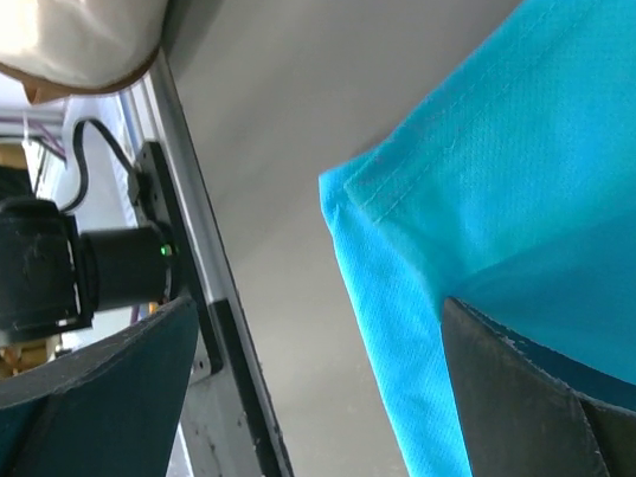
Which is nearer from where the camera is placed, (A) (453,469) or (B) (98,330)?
(A) (453,469)

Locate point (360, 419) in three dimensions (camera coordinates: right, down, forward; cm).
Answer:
(2.1, 8.9, 22.6)

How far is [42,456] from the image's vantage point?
6.8 centimetres

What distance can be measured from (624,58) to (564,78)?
13 millimetres

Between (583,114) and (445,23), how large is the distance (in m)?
0.070

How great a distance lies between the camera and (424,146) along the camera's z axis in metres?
0.139

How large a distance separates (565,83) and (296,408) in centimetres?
22.2

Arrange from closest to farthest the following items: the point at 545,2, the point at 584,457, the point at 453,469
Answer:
the point at 584,457, the point at 545,2, the point at 453,469

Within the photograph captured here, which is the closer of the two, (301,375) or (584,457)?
(584,457)

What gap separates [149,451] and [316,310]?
142mm

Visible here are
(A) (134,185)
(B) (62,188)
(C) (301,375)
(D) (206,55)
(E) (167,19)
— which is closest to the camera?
(C) (301,375)

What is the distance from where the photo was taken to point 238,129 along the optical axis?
28.7 centimetres

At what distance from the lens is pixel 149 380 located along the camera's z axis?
4.25 inches

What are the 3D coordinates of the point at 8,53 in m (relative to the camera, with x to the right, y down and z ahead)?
(-0.179, -0.107, 0.271)

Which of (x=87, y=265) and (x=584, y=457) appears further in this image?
(x=87, y=265)

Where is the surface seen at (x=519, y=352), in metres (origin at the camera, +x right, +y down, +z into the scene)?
(0.043, 0.024, 0.097)

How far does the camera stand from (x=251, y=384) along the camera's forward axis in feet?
1.048

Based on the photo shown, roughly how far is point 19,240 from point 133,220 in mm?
166

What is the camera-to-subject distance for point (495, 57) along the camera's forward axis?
0.123m

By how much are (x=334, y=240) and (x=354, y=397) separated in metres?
0.082

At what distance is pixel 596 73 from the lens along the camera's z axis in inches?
4.40

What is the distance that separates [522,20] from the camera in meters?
0.118

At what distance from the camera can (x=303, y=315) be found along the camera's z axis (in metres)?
0.255
